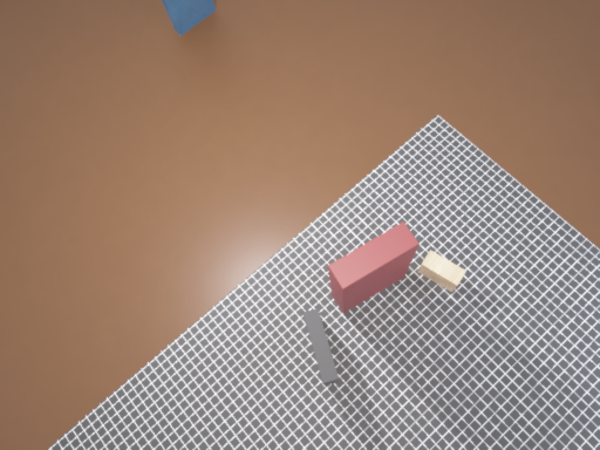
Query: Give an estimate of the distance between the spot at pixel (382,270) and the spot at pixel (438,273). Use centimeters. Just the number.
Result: 16.4
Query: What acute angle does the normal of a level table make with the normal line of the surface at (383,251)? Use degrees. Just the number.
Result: 0
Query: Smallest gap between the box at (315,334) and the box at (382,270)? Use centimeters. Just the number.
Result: 3.8
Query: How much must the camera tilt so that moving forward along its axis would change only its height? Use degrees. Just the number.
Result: 21
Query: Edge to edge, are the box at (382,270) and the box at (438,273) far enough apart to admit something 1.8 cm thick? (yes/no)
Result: Yes
